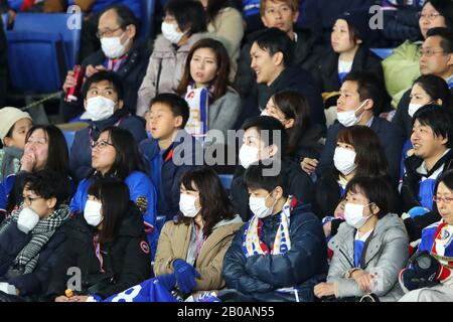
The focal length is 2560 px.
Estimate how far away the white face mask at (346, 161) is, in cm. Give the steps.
Endpoints: (344, 147), (344, 175)
True span ~ 17.0 cm
Apparent span = 175 - 147 = 28 px
Depth = focal length * true span / apparent span = 2560 * 17.0 / 28 = 1554.3 cm
